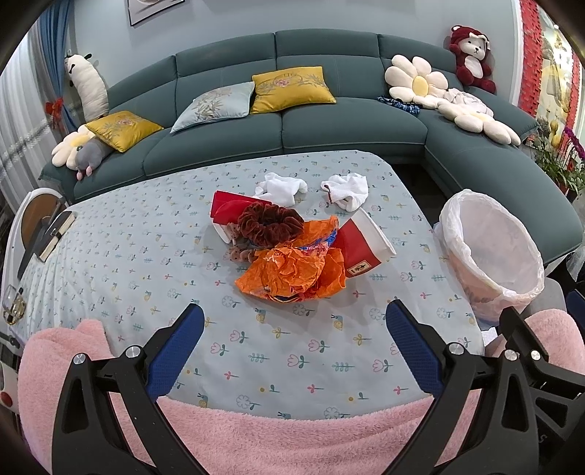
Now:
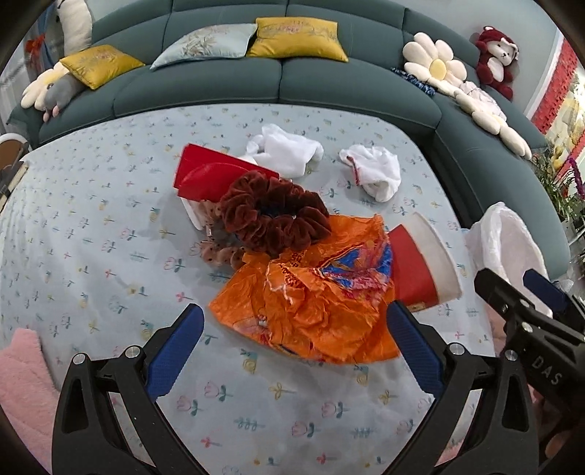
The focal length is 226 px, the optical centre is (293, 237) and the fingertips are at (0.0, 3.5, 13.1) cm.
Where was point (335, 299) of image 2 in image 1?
[298, 256]
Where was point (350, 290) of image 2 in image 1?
[305, 251]
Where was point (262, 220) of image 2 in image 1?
[262, 227]
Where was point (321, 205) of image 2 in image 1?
[297, 215]
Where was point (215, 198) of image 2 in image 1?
[236, 220]
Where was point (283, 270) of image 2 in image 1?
[274, 250]
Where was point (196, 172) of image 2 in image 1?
[223, 207]
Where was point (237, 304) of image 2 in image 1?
[252, 280]
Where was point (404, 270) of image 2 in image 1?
[351, 245]
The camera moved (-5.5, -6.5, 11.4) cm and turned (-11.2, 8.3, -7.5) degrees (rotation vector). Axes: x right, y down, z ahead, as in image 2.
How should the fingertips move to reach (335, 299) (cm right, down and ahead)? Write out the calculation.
In image 1: (298, 256)
Lens distortion: small
Without the rotation = (298, 256) rotated by (11.2, -8.3, 7.5) degrees = (265, 210)
Disparity in y = 210 - 299 = -89 px
Pixels from centre = 210 - 237 = -27 px
Depth = (focal length · move down - pixels from centre · move ahead) / disparity = (226 · (-6.5) - (-27) · 11.4) / (-89) = (-1469 - (-307.8)) / (-89) = -1161.2 / (-89) = 13.0 cm
Right of the camera ≈ 2.5 cm
Down from the camera ≈ 3.7 cm
Offset = (right, down, depth) - fingertips = (2.5, 3.7, 13.0) - (0.0, 3.5, 13.1) = (2.5, 0.2, -0.1) cm
Between the fingers? maybe
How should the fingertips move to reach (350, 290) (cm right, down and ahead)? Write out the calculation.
In image 1: (305, 251)
Lens distortion: small
Without the rotation = (305, 251) rotated by (11.2, -8.3, 7.5) degrees = (273, 206)
Disparity in y = 206 - 290 = -84 px
Pixels from centre = 206 - 237 = -31 px
Depth = (focal length · move down - pixels from centre · move ahead) / disparity = (226 · (-6.5) - (-31) · 11.4) / (-84) = (-1469 - (-353.4)) / (-84) = -1115.6 / (-84) = 13.3 cm
Right of the camera ≈ 3.5 cm
Down from the camera ≈ 3.2 cm
Offset = (right, down, depth) - fingertips = (3.5, 3.2, 13.3) - (0.0, 3.5, 13.1) = (3.5, -0.3, 0.2) cm
Between the fingers? maybe
